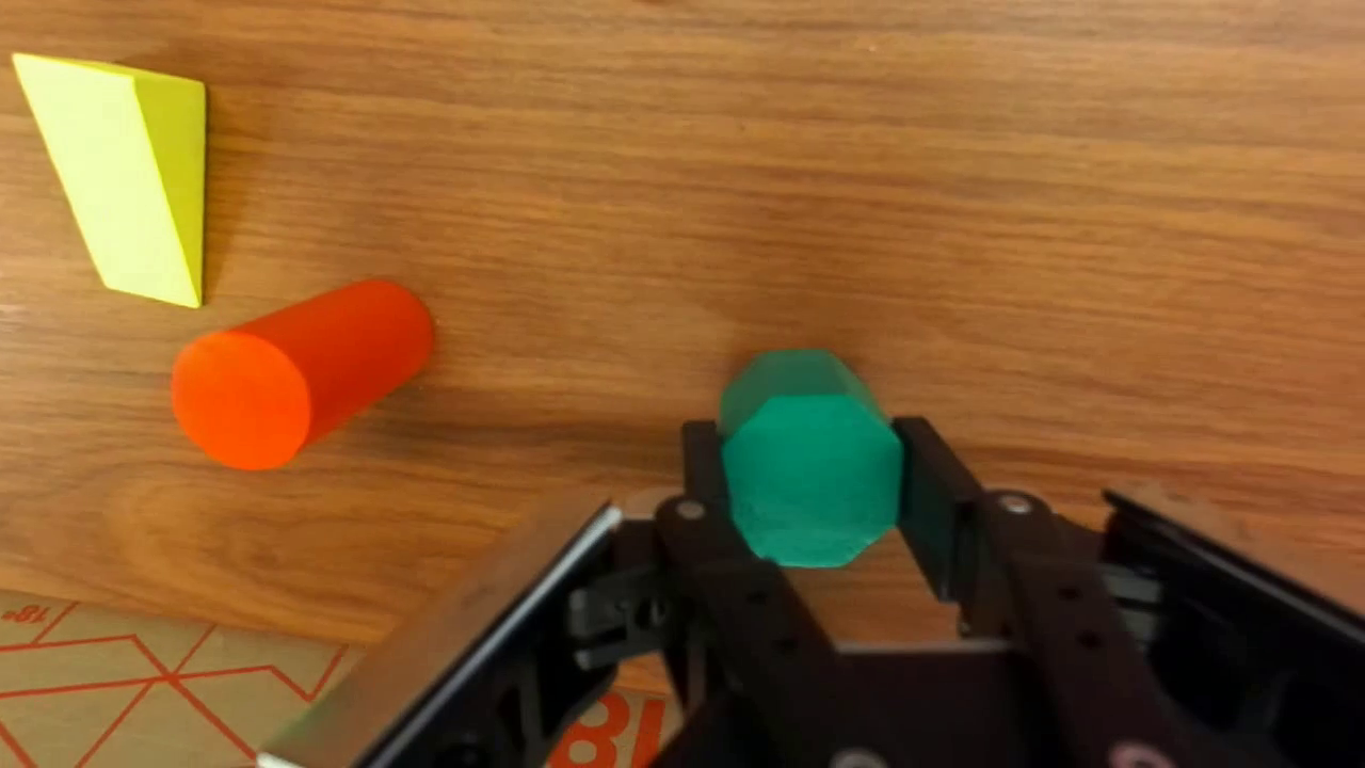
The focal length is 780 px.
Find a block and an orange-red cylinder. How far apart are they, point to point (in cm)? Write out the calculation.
Block: pixel (812, 484), depth ~ 16.2 cm
Orange-red cylinder: pixel (305, 373), depth ~ 16.4 cm
Gap across the image ~ 10.8 cm
Depth gap = 16.4 - 16.2 = 0.2 cm
Total distance = sqrt(gap across the image**2 + depth gap**2) = sqrt(10.8**2 + 0.2**2) = 10.8 cm
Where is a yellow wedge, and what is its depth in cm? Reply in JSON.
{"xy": [124, 177], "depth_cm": 20.3}
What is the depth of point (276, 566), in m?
0.262
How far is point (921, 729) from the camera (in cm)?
8.3
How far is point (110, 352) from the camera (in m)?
0.246
